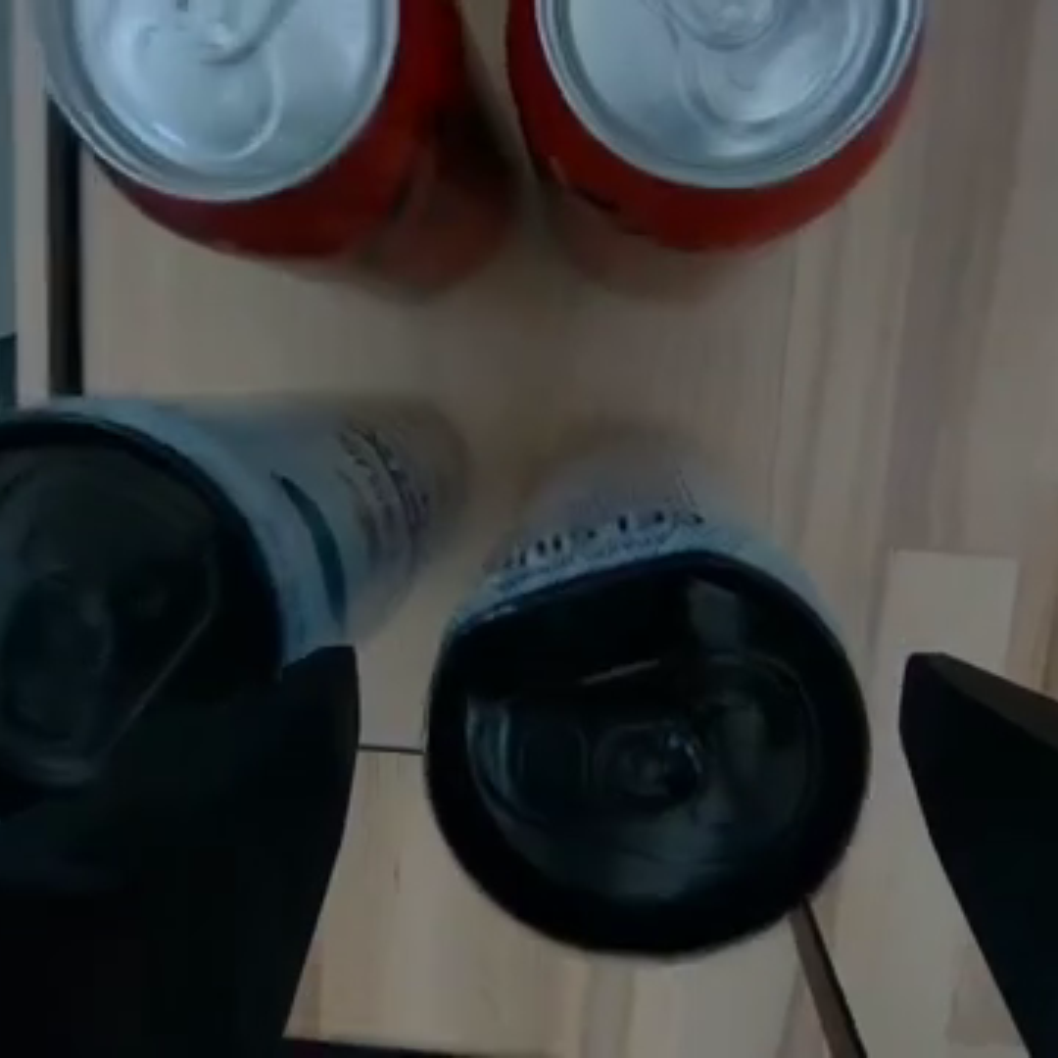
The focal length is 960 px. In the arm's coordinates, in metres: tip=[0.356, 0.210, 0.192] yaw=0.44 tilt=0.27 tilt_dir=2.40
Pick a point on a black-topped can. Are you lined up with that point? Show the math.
Black-topped can: pixel (645, 709)
Where the gripper would land: (659, 692)
Error right in the image ~ -0.001 m
Error up in the image ~ -0.003 m
Image right, in the arm's axes = (cos(yaw), sin(yaw)) = (cos(0.44), sin(0.44)) = (0.905, 0.426)
Image up, in the arm's axes = (-sin(yaw), cos(yaw)) = (-0.426, 0.905)
Move = error right * image right + error up * image up = -0.001 * (0.905, 0.426) + (-0.003) * (-0.426, 0.905) = (0.000, -0.003) m
Goal = tip + move = (0.356, 0.210) + (0.000, -0.003) = (0.356, 0.207) m
Distance to move = sqrt(0.000**2 + (-0.003)**2) = 0.003 m
Lined up (within 0.02 m)? 0.003 < 0.02, so yes
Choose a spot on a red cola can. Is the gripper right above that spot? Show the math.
Red cola can: pixel (712, 107)
Where the gripper would land: (659, 692)
Error right in the image ~ 0.007 m
Error up in the image ~ 0.078 m
Image right, in the arm's axes = (cos(yaw), sin(yaw)) = (cos(0.44), sin(0.44)) = (0.905, 0.426)
Image up, in the arm's axes = (-sin(yaw), cos(yaw)) = (-0.426, 0.905)
Move = error right * image right + error up * image up = 0.007 * (0.905, 0.426) + 0.078 * (-0.426, 0.905) = (-0.027, 0.074) m
Goal = tip + move = (0.356, 0.210) + (-0.027, 0.074) = (0.329, 0.284) m
Distance to move = sqrt((-0.027)**2 + 0.074**2) = 0.079 m
Lined up (within 0.02 m)? 0.079 >= 0.02, so no
